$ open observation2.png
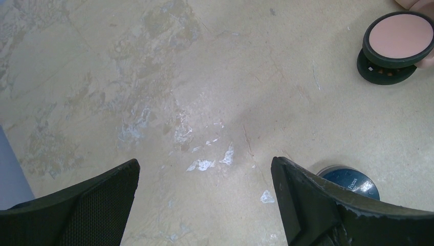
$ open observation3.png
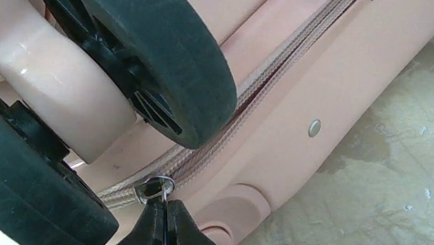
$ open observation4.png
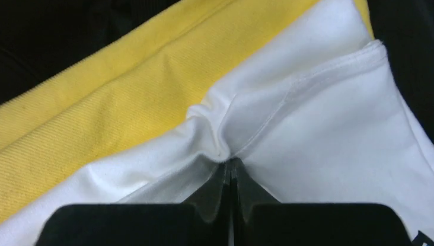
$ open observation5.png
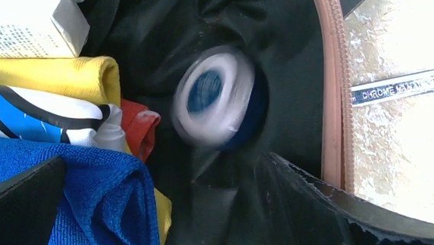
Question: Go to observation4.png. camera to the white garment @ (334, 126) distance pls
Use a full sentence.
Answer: The white garment @ (334, 126) has a depth from the camera of 5.7 inches.

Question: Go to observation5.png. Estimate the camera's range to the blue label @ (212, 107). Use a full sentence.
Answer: From where the picture was taken, the blue label @ (212, 107) is about 8.4 inches away.

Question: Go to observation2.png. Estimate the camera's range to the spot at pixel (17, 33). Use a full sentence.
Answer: From the lens, the spot at pixel (17, 33) is about 15.4 inches away.

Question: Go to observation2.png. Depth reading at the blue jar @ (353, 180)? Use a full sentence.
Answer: Relative to the camera, the blue jar @ (353, 180) sits at a depth of 9.1 inches.

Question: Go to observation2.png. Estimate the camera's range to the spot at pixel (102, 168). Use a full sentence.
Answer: The range from the camera to the spot at pixel (102, 168) is 13.4 inches.

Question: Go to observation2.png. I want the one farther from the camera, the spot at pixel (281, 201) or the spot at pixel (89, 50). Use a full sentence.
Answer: Comparing the spot at pixel (281, 201) with the spot at pixel (89, 50), the object at greater depth is the spot at pixel (89, 50).

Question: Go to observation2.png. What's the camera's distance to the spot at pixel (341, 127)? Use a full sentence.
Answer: Looking through the camera, the spot at pixel (341, 127) is about 10.2 inches away.

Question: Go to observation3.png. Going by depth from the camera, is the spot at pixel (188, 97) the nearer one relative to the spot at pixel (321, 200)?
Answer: yes

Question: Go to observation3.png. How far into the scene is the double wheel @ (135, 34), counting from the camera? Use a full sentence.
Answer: From where the picture was taken, the double wheel @ (135, 34) is about 3.2 inches away.

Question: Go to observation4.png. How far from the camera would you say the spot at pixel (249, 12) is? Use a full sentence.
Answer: The camera's distance to the spot at pixel (249, 12) comes out to 5.4 inches.

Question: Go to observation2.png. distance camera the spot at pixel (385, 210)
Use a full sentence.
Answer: From where the picture was taken, the spot at pixel (385, 210) is about 2.3 inches away.

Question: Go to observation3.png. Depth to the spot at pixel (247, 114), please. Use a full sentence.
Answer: The distance between the lens and the spot at pixel (247, 114) is 6.7 inches.

